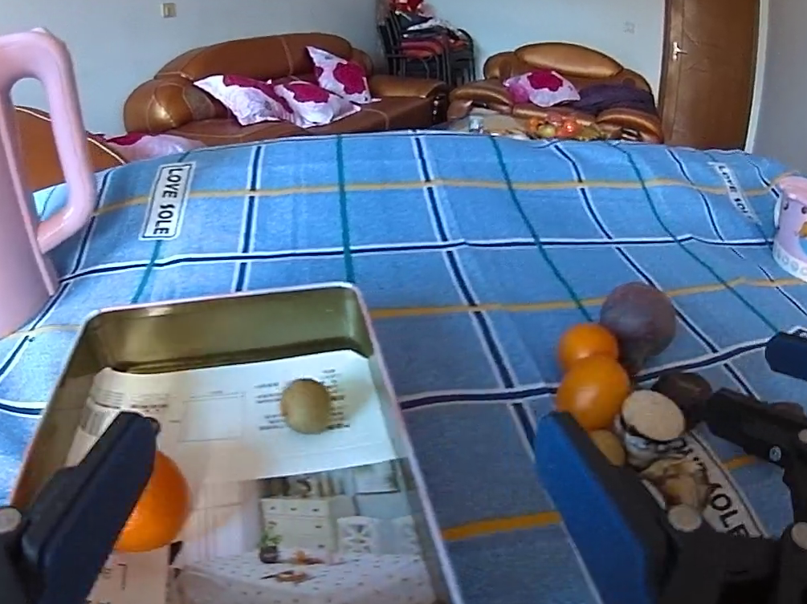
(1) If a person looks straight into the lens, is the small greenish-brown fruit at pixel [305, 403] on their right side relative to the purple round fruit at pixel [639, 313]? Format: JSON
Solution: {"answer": "yes"}
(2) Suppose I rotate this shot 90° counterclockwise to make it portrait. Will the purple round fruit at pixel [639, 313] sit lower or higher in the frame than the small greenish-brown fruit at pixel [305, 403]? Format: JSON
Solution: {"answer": "higher"}
